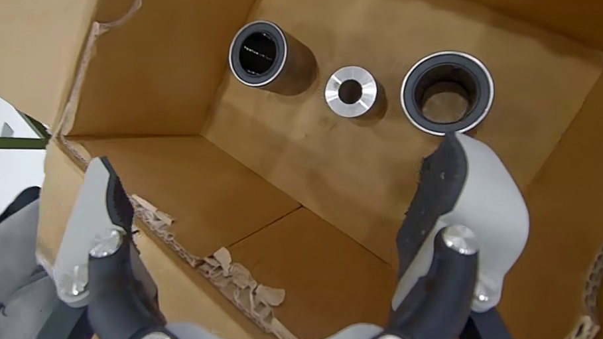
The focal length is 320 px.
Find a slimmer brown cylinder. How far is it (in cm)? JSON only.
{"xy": [265, 56], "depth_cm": 25.9}
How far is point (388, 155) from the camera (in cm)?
26.6
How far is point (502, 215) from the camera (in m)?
0.07
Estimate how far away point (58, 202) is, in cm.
21.9
